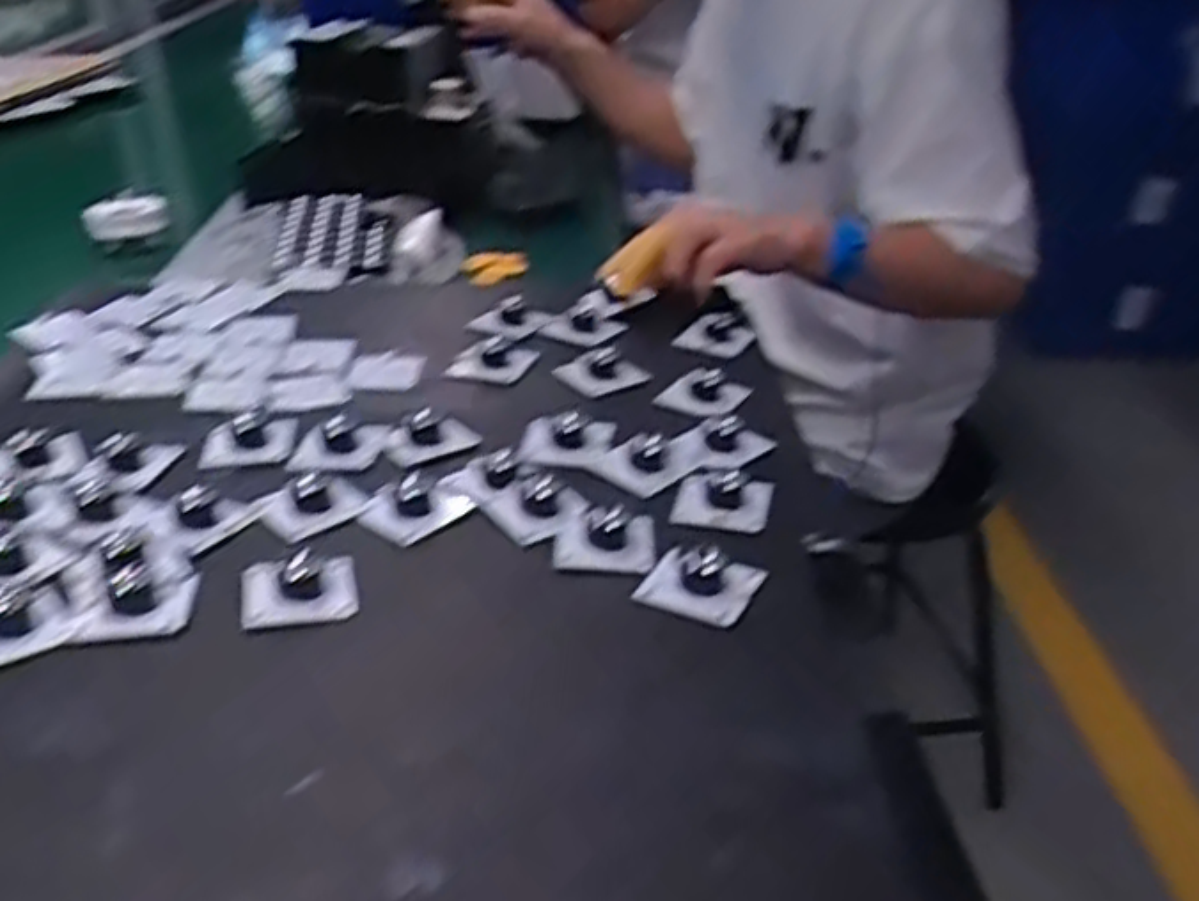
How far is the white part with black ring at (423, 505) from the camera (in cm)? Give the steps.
Endpoints: (357, 522), (475, 503)
Real size ≈ 5.7 cm
Size in pixels = √((475 - 357)² + (522 - 503)²) = 120 px
Focal length ≈ 1090 px
Depth = focal length × real size / size in pixels = 1090 × 5.7 / 120 = 51.8 cm
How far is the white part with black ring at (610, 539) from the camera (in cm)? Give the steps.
Endpoints: (552, 543), (655, 543)
Real size ≈ 4.7 cm
Size in pixels = 655 - 552 = 103 px
Depth = focal length × real size / size in pixels = 1090 × 4.7 / 103 = 49.7 cm
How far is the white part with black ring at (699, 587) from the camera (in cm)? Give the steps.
Endpoints: (631, 598), (767, 573)
Real size ≈ 5.9 cm
Size in pixels = √((767 - 631)² + (598 - 573)²) = 138 px
Depth = focal length × real size / size in pixels = 1090 × 5.9 / 138 = 46.6 cm
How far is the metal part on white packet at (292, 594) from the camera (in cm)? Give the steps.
Endpoints: (241, 594), (357, 582)
Real size ≈ 4.9 cm
Size in pixels = √((357 - 241)² + (594 - 582)²) = 117 px
Depth = focal length × real size / size in pixels = 1090 × 4.9 / 117 = 45.6 cm
